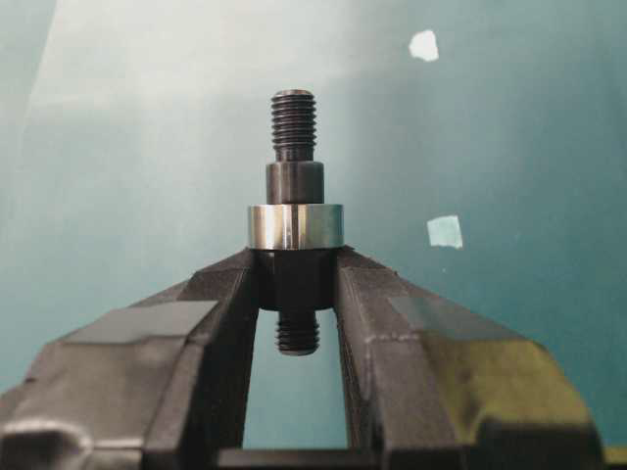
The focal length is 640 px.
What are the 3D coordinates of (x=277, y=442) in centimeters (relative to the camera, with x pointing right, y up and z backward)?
(-1.1, -6.6, -21.3)

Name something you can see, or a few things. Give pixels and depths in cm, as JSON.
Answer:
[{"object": "shaft", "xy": [295, 121], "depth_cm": 15.4}, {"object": "washer", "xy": [295, 225], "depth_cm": 14.9}]

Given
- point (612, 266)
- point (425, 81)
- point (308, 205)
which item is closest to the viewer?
point (308, 205)

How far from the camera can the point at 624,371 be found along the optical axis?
0.209 m

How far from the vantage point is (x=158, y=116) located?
0.280 meters

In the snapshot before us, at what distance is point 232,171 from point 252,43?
0.225 ft

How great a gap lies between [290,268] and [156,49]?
189 mm

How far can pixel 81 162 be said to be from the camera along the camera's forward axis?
275 millimetres

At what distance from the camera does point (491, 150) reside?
0.817ft

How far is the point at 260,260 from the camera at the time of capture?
0.499 ft

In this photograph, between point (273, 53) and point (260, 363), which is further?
point (273, 53)

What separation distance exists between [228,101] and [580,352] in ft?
0.566

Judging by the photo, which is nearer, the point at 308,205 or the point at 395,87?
the point at 308,205

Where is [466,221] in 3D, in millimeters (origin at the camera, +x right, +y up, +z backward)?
(59, 8, -237)

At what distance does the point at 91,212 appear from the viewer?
262mm

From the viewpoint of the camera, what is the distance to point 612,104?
252 millimetres

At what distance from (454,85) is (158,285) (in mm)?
145

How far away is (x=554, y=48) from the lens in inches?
10.46
